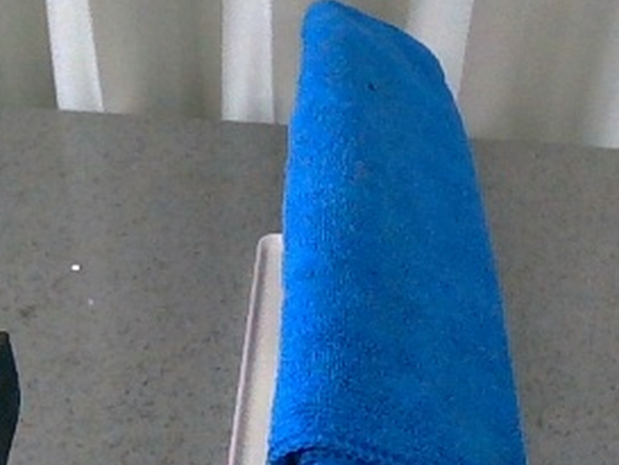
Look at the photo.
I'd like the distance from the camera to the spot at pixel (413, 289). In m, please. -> About 0.348 m.
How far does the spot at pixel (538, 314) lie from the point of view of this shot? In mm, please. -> Its depth is about 553 mm.
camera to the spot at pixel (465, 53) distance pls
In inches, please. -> 27.0 in, roughly.
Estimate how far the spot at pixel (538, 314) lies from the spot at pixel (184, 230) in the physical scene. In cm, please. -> About 23.3 cm apart.
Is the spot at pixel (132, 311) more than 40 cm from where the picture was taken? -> Yes
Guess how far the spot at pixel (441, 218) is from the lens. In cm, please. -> Roughly 39.9 cm from the viewpoint.
